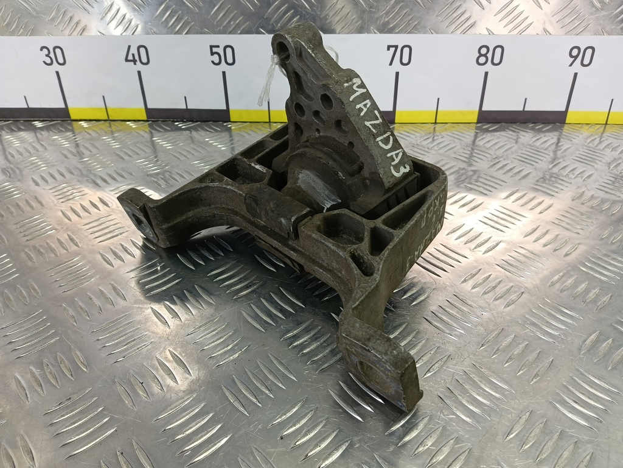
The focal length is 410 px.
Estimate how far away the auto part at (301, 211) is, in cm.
27.2
